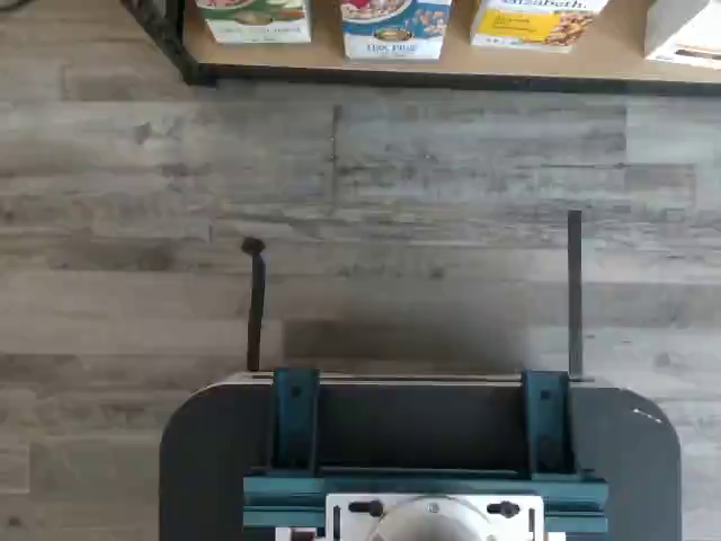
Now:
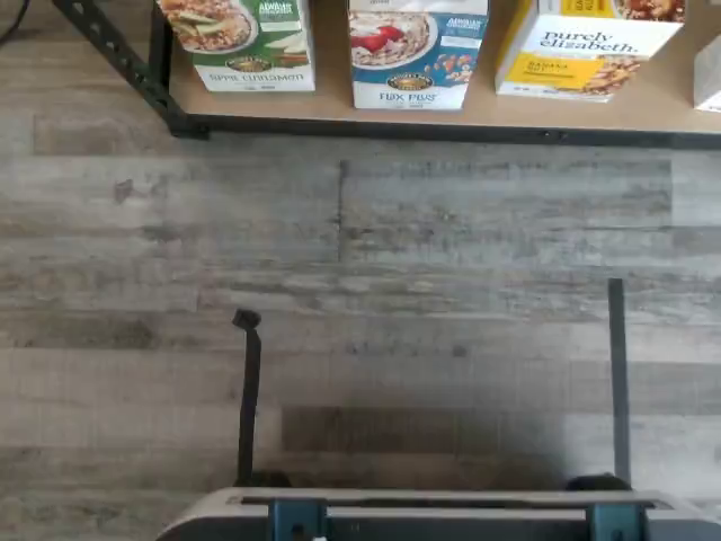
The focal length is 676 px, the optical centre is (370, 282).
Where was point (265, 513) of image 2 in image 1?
[270, 382]
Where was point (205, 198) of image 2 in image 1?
[215, 139]
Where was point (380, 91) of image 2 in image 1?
[367, 43]
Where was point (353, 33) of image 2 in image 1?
out of view
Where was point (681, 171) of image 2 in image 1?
[634, 116]
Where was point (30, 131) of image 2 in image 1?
[60, 79]
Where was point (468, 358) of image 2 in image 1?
[444, 279]
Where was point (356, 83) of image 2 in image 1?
[347, 36]
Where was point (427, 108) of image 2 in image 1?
[409, 58]
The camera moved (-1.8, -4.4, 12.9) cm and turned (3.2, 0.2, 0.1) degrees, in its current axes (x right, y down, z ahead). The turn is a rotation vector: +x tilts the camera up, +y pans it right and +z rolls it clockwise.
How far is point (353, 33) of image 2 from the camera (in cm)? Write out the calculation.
Match in image 1: out of view, so can't triangulate
Estimated depth ≈ 63.1 cm
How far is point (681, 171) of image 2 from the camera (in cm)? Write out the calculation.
Match in image 1: (634, 116)
Lens distortion: small
Without the rotation = (634, 116) rotated by (-3.2, -0.2, -0.1) degrees = (628, 155)
Disparity in x = 628 - 681 = -53 px
Pixels from centre = 628 - 370 = 258 px
Depth = (focal length · move right - pixels from centre · move ahead) / disparity = (676 · (-1.8) - 258 · 12.9) / (-53) = (-1216.8 - 3328.2) / (-53) = -4545 / (-53) = 85.8 cm
